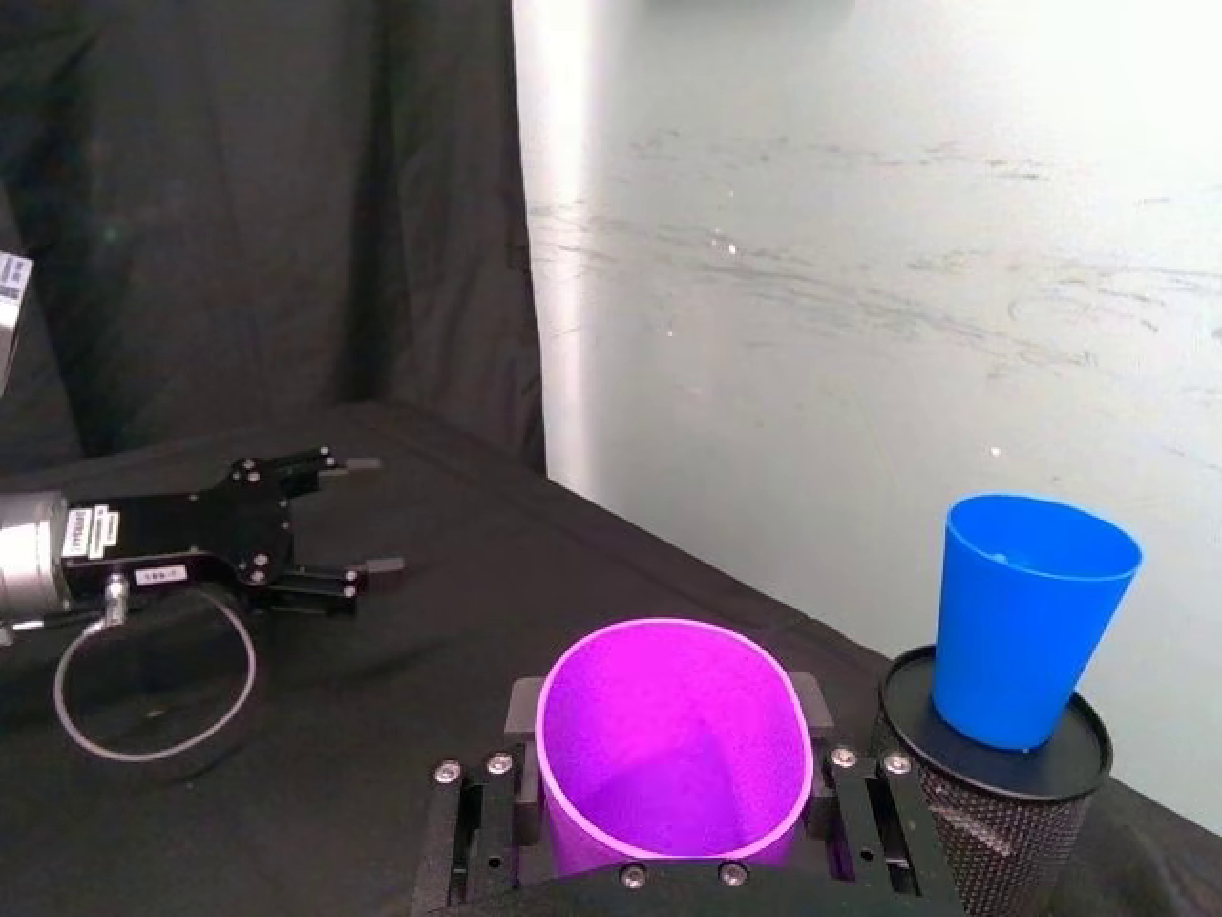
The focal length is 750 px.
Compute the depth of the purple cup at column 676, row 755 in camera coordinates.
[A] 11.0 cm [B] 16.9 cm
[B] 16.9 cm
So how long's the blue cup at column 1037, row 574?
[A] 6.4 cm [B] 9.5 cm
[B] 9.5 cm
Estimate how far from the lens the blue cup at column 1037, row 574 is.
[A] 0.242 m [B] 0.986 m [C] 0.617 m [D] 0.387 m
[A] 0.242 m
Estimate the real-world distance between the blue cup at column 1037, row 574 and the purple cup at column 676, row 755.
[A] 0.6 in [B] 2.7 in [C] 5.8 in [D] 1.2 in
[C] 5.8 in
